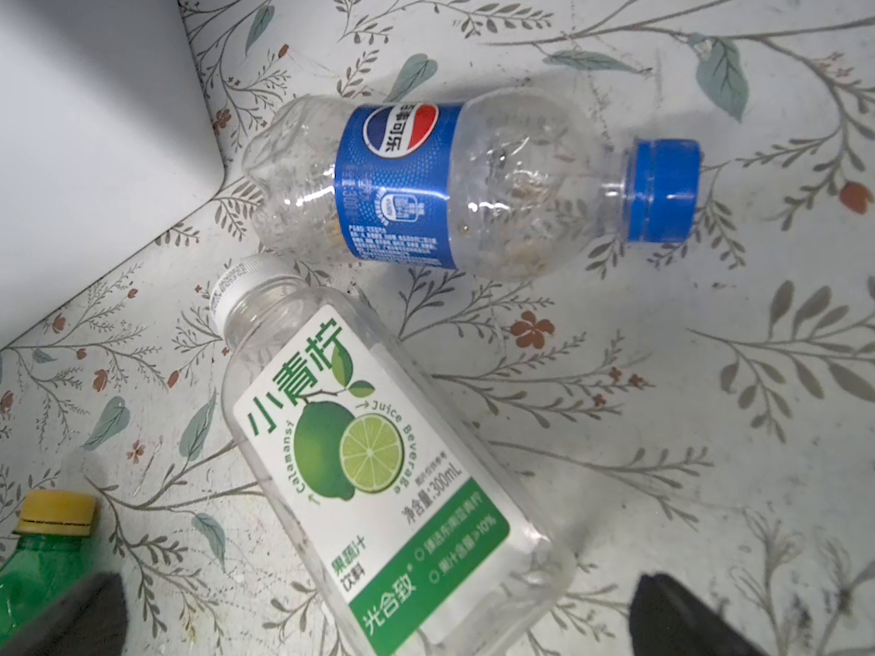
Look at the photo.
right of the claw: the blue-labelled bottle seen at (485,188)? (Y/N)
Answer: Y
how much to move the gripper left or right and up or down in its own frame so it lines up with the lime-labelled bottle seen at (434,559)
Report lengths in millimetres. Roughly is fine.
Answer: right: 17 mm, down: 39 mm
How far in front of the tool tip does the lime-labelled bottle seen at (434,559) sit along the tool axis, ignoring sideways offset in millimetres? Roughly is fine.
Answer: 39 mm
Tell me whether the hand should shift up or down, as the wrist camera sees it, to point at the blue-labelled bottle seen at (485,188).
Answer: up
